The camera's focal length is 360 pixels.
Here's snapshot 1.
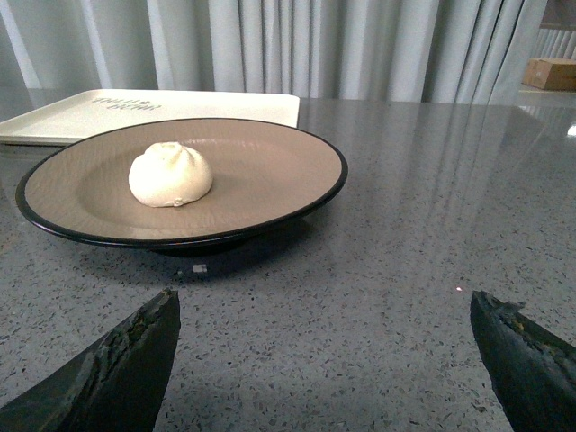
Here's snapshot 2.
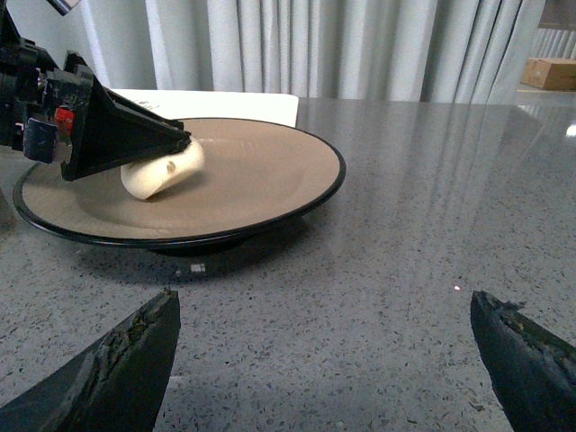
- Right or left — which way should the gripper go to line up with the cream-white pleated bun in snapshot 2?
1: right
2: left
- 2
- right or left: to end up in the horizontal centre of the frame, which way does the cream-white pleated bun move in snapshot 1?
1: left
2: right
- 2
